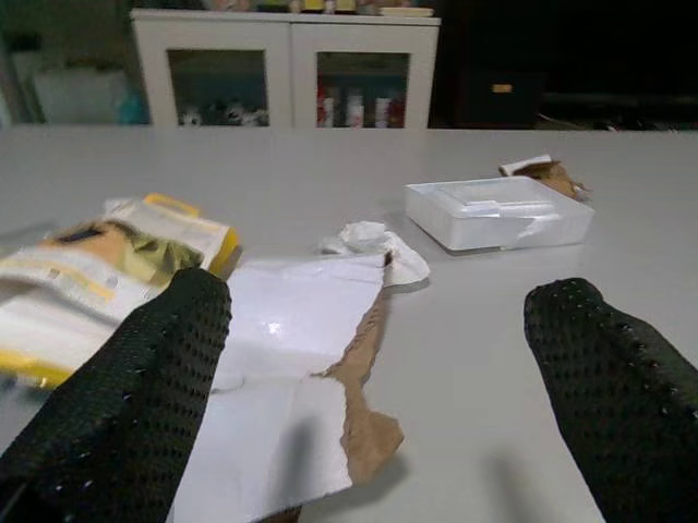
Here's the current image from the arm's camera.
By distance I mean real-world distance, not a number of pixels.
The point at column 498, row 467 and the point at column 436, row 290 sit about 15.0 cm from each other.
The point at column 47, row 471 lies at a distance from the point at column 556, row 238 of about 42.1 cm.
From the look of it, the point at column 674, row 382 is 6.3 cm from the camera.
Checking the point at column 47, row 471 against the point at column 436, row 290, the farther from the camera turns out to be the point at column 436, row 290.
Between the point at column 406, row 384 and the point at column 344, row 401, the more distant from the lens is the point at column 406, row 384.
The vector from the point at column 674, row 382 to the point at column 344, row 401 has a length of 14.0 cm.
Measured from the camera, the point at column 498, row 467 is 20.5 cm away.
